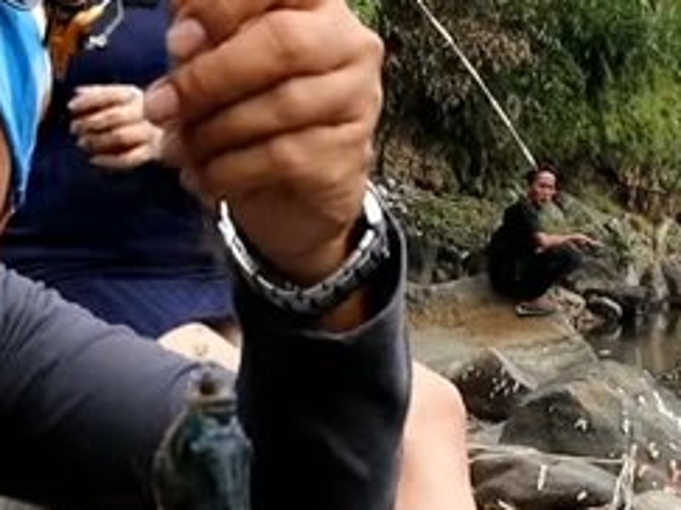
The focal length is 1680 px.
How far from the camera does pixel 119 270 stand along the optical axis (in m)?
2.82

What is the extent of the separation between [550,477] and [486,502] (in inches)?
13.3

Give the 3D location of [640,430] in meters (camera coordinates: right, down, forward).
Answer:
(1.36, 0.80, 7.58)

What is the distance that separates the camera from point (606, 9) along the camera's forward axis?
16.2 meters

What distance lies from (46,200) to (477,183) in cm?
1669

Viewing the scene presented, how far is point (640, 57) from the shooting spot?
18.5 m

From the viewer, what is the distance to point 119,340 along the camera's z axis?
1.95 meters

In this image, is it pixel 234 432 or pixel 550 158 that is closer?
pixel 234 432

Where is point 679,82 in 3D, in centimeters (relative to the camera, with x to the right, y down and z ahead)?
(415, -211, 2028)

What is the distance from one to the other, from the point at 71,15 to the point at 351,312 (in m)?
0.94

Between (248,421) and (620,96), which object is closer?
(248,421)

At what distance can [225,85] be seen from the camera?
1.42 m

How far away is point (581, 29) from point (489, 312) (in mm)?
3390

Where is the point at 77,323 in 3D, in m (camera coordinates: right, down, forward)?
(-0.30, 0.08, 1.96)

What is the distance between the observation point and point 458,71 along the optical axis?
16.4 m

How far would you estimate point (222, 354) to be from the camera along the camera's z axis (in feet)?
8.61

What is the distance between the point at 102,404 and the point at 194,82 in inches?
22.2

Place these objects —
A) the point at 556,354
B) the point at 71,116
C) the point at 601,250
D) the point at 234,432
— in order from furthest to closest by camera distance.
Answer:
1. the point at 601,250
2. the point at 556,354
3. the point at 71,116
4. the point at 234,432

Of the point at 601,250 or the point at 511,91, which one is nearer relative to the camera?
the point at 511,91

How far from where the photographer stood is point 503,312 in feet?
50.8

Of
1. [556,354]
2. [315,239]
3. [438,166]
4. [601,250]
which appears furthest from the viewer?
[601,250]

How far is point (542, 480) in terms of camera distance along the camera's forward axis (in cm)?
653

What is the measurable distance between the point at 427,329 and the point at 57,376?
12465 millimetres
